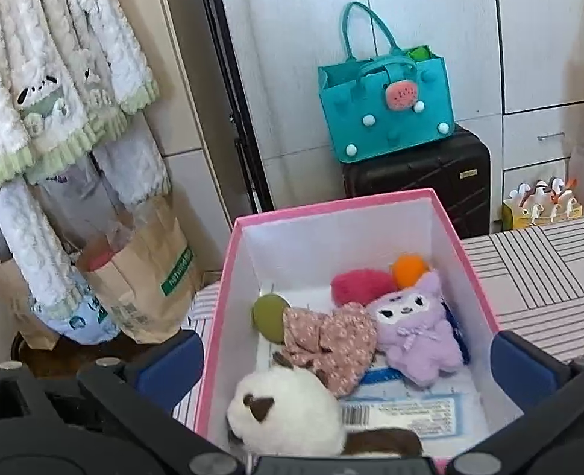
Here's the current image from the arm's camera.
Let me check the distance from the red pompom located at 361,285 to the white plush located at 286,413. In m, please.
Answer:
approx. 0.187 m
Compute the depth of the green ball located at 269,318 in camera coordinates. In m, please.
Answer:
approx. 0.443 m
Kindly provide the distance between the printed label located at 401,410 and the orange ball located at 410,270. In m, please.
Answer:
approx. 0.163 m
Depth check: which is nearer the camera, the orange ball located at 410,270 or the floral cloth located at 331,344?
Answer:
the floral cloth
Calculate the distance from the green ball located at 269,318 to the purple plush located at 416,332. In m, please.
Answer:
approx. 0.149 m
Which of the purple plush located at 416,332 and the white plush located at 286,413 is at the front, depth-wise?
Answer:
the white plush
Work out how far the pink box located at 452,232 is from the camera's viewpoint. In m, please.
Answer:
approx. 0.376 m
